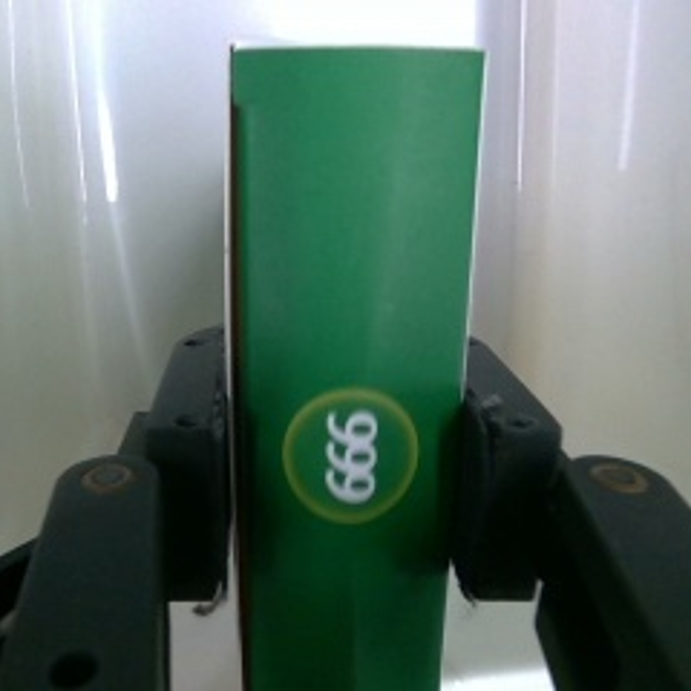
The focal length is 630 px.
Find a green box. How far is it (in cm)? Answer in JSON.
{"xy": [355, 145], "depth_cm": 7.4}
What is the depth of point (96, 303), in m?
0.209
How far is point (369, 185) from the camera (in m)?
0.075
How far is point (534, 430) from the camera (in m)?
0.076
